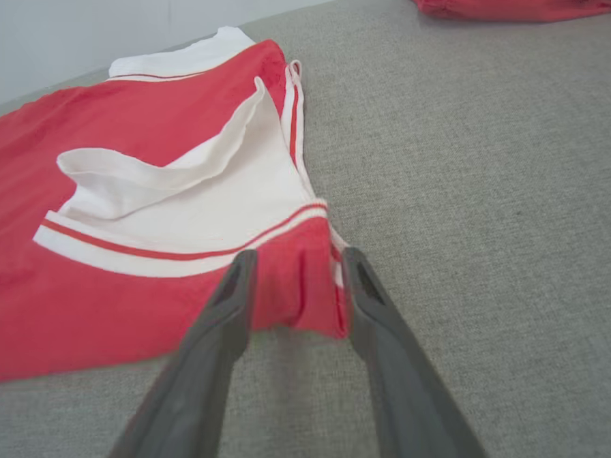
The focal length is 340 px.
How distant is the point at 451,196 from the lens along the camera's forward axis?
157 mm

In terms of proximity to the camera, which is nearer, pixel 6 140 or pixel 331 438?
pixel 331 438

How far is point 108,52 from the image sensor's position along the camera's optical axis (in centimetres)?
53.5

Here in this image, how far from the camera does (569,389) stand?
0.111 m

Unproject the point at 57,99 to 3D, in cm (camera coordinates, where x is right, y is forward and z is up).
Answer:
(-19.7, 26.1, 10.3)

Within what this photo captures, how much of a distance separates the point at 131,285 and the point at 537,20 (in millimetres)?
312

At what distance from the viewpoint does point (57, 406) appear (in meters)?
0.143

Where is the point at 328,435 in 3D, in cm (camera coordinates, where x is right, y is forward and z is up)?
(0.8, 11.9, -7.3)

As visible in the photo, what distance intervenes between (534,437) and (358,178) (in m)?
0.125

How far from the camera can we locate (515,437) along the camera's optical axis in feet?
0.355

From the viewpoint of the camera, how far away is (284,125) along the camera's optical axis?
0.634 feet

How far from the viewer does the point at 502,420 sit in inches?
4.38

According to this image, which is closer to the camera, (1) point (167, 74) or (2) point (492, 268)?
(2) point (492, 268)

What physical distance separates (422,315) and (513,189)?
75 millimetres

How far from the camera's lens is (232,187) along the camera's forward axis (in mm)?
171

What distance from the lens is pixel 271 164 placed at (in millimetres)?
175

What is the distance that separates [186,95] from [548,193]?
22.7cm

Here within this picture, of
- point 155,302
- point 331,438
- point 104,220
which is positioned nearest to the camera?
point 331,438

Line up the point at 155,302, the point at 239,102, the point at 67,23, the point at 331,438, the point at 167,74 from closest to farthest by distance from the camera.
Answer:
the point at 331,438 < the point at 155,302 < the point at 239,102 < the point at 167,74 < the point at 67,23

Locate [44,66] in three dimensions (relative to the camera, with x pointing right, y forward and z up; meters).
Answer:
(-0.434, 0.540, 0.271)

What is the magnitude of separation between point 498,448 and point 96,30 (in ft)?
2.225

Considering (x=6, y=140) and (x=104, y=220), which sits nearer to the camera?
(x=104, y=220)

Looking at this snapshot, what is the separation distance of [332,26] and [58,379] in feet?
1.035
